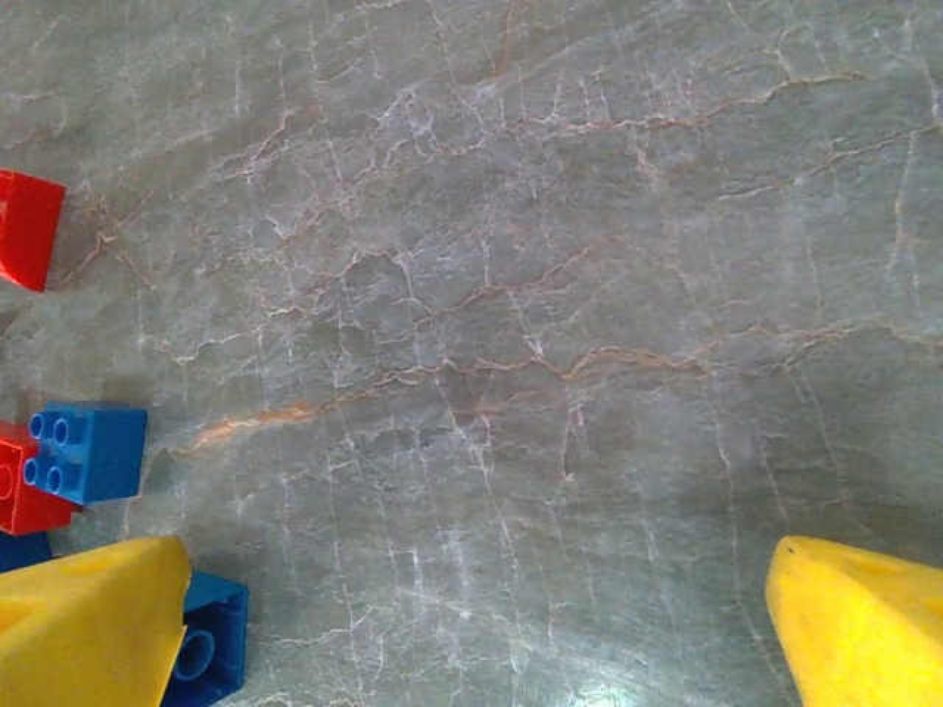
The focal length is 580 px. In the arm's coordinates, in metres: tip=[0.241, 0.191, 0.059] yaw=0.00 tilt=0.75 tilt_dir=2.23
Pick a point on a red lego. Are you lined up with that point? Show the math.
Red lego: at (31, 202)
Spot straight below the gripper: (575, 522)
Gap right in the image ~ -0.230 m
Gap up in the image ~ 0.114 m
Image right, in the arm's axes = (cos(yaw), sin(yaw)) = (cos(0.00), sin(0.00)) = (1.000, 0.000)
Image up, in the arm's axes = (-sin(yaw), cos(yaw)) = (0.000, 1.000)
Move = gap right * image right + gap up * image up = -0.230 * (1.000, 0.000) + 0.114 * (0.000, 1.000) = (-0.230, 0.114) m
New position = tip + move = (0.241, 0.191) + (-0.230, 0.114) = (0.011, 0.305) m
Distance to move = sqrt((-0.230)**2 + 0.114**2) = 0.257 m
Lined up (within 0.02 m)? 0.257 >= 0.02, so no
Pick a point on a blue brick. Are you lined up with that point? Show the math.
Blue brick: at (27, 548)
Spot straight below the gripper: (575, 522)
Gap right in the image ~ -0.220 m
Gap up in the image ~ -0.027 m
Image right, in the arm's axes = (cos(yaw), sin(yaw)) = (cos(0.00), sin(0.00)) = (1.000, 0.000)
Image up, in the arm's axes = (-sin(yaw), cos(yaw)) = (0.000, 1.000)
Move = gap right * image right + gap up * image up = -0.220 * (1.000, 0.000) + (-0.027) * (0.000, 1.000) = (-0.220, -0.027) m
New position = tip + move = (0.241, 0.191) + (-0.220, -0.027) = (0.021, 0.164) m
Distance to move = sqrt((-0.220)**2 + (-0.027)**2) = 0.222 m
Lined up (within 0.02 m)? 0.222 >= 0.02, so no
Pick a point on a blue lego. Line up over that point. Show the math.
Blue lego: at (86, 463)
Spot straight below the gripper: (575, 522)
Gap right in the image ~ -0.164 m
Gap up in the image ~ 0.008 m
Image right, in the arm's axes = (cos(yaw), sin(yaw)) = (cos(0.00), sin(0.00)) = (1.000, 0.000)
Image up, in the arm's axes = (-sin(yaw), cos(yaw)) = (0.000, 1.000)
Move = gap right * image right + gap up * image up = -0.164 * (1.000, 0.000) + 0.008 * (0.000, 1.000) = (-0.164, 0.008) m
New position = tip + move = (0.241, 0.191) + (-0.164, 0.008) = (0.077, 0.199) m
Distance to move = sqrt((-0.164)**2 + 0.008**2) = 0.164 m
Lined up before the move (within 0.02 m)? 0.164 >= 0.02, so no
